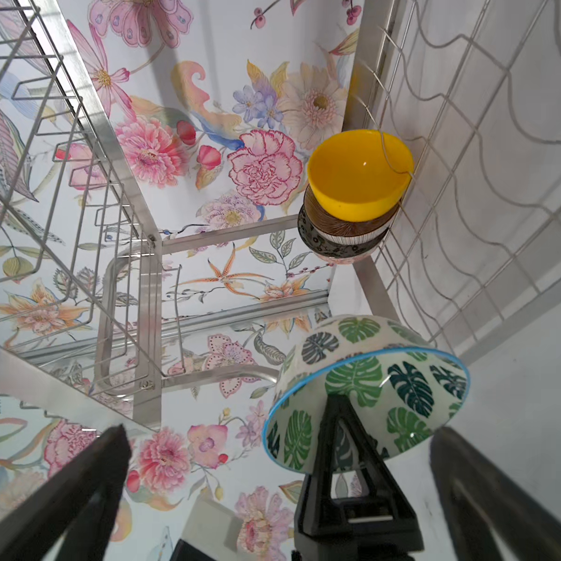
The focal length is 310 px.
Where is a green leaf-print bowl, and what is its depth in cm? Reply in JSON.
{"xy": [341, 351], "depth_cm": 15.6}
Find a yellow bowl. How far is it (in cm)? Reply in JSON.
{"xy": [353, 156], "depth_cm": 36.9}
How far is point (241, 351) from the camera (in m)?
0.86
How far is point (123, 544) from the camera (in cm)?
65.3
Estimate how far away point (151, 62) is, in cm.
38.2
